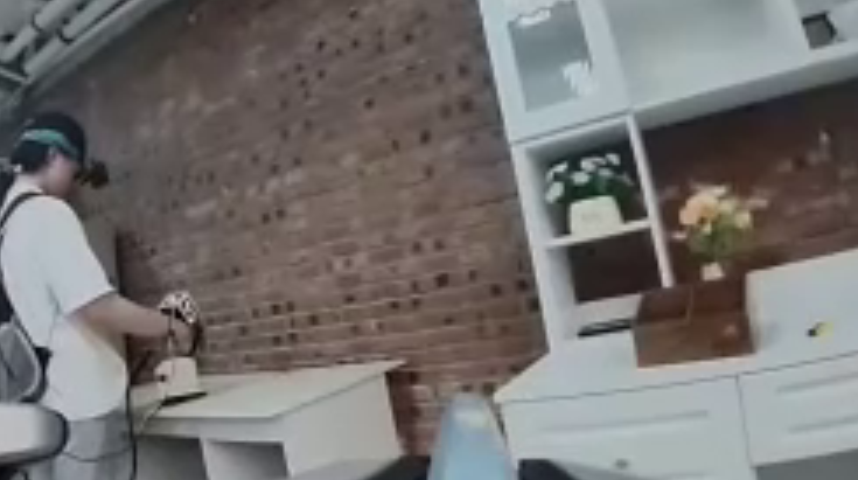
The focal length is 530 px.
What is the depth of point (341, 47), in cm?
189.9
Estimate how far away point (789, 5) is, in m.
1.04
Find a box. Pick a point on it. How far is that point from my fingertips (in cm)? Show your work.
Where the fingertips would meet: at (439, 436), depth ≈ 10.7 cm
Box: at (688, 331), depth ≈ 80.4 cm
Forward = object depth - fingertip depth = 80.4 - 10.7 = 69.7 cm
Right of the fingertips ≈ 35.6 cm
Down from the fingertips ≈ 17.9 cm
Distance = sqrt(forward^2 + right^2 + down^2) = sqrt(69.7^2 + 35.6^2 + 17.9^2) = 80.3 cm
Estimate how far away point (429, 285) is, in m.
1.68
